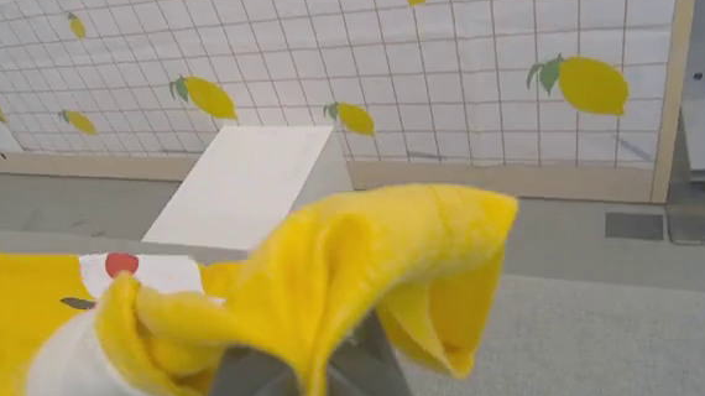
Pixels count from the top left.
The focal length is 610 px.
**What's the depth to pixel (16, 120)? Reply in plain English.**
Pixel (16, 120) lies at roughly 123.6 centimeters from the camera.

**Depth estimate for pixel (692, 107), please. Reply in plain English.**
The photo places pixel (692, 107) at a depth of 92.8 centimeters.

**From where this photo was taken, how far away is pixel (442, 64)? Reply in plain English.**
The camera is separated from pixel (442, 64) by 84.9 centimeters.

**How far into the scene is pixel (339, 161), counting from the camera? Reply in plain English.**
The distance between the lens and pixel (339, 161) is 100.3 centimeters.

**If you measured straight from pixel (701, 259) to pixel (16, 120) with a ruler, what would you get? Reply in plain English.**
In the real scene, pixel (701, 259) and pixel (16, 120) are separated by 125.3 centimeters, point to point.

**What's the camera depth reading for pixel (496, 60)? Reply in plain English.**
In this image, the depth of pixel (496, 60) is roughly 82.0 centimeters.

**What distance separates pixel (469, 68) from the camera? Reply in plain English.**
The depth of pixel (469, 68) is 84.2 centimeters.

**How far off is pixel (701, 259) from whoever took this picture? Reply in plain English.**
The z-distance from the camera to pixel (701, 259) is 83.1 centimeters.

